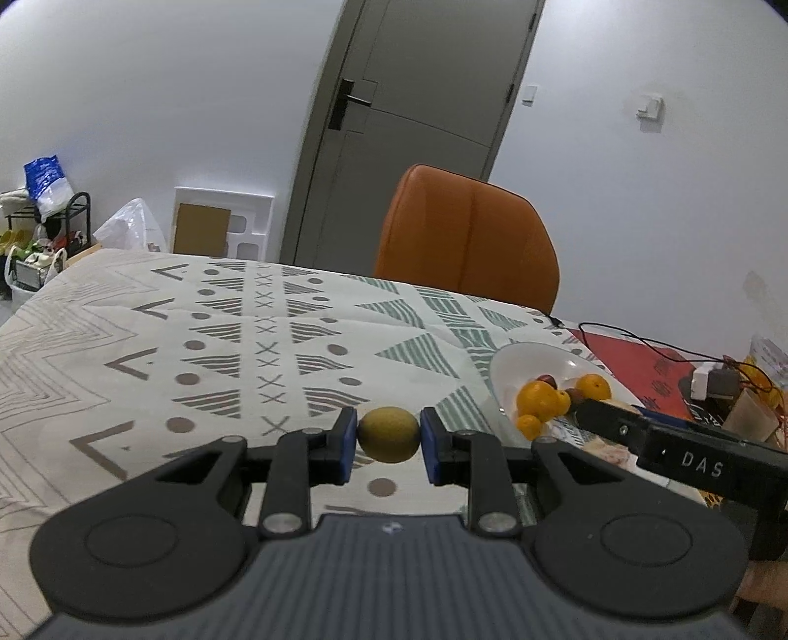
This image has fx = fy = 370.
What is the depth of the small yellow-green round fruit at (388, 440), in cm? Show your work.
True size ≈ 2.1 cm
Edges: (388, 406), (388, 463)
Size in the image = 463 − 406 = 57 px
Distance = focal length × true size ÷ size in the image = 370 × 2.1 ÷ 57 = 13.6 cm
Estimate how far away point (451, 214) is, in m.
0.739
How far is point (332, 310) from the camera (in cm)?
37.9
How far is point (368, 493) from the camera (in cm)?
20.9
